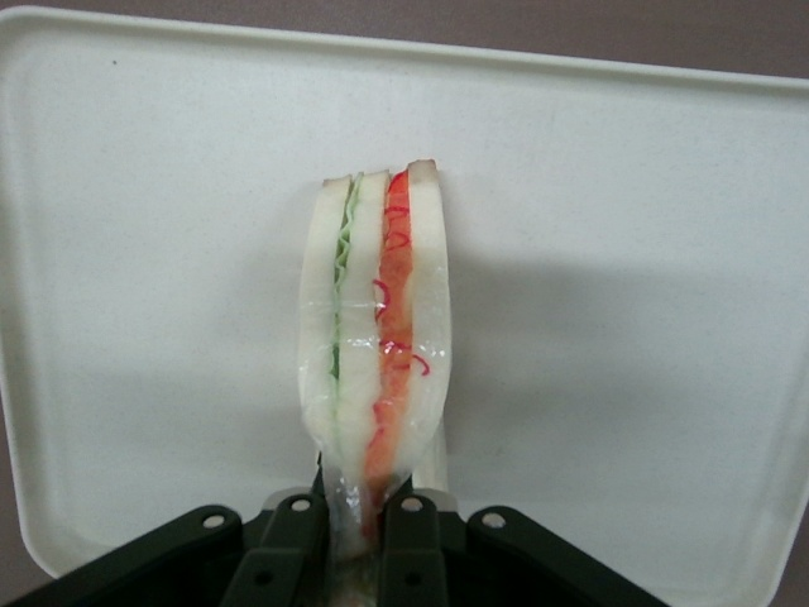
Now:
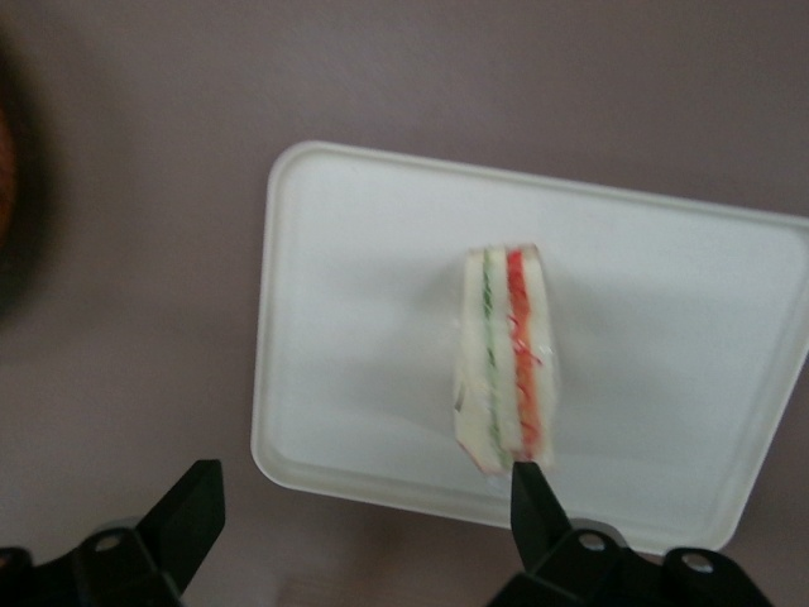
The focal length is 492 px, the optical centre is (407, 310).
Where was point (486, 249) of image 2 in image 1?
[351, 177]
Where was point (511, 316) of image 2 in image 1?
[379, 283]
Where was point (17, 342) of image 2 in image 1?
out of view
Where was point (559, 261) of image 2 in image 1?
[472, 191]
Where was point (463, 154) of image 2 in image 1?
[291, 18]
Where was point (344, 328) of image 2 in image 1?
[143, 331]
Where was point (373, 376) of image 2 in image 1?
[202, 404]
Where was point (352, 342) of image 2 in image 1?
[159, 353]
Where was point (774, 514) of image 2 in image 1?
out of view
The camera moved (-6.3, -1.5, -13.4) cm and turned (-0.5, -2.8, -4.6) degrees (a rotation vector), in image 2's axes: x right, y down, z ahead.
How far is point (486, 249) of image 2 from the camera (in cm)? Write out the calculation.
Match in image 1: (351, 177)
Lens distortion: small
Corrected for the turn = (351, 177) rotated by (0.5, 2.8, 4.6) degrees = (386, 170)
Parallax in x = 386 − 486 = -100 px
Pixels from centre = 386 − 407 = -21 px
Depth = (focal length × move right − pixels from centre × move ahead) / parallax = (492 × (-6.3) − (-21) × (-13.4)) / (-100) = (-3099.6 − 281.4) / (-100) = -3381 / (-100) = 33.8 cm
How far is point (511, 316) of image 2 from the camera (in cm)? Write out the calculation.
Match in image 1: (379, 283)
Lens distortion: small
Corrected for the turn = (379, 283) rotated by (0.5, 2.8, 4.6) degrees = (405, 278)
Parallax in x = 405 − 511 = -106 px
Pixels from centre = 405 − 407 = -2 px
Depth = (focal length × move right − pixels from centre × move ahead) / parallax = (492 × (-6.3) − (-2) × (-13.4)) / (-106) = (-3099.6 − 26.8) / (-106) = -3126.4 / (-106) = 29.5 cm
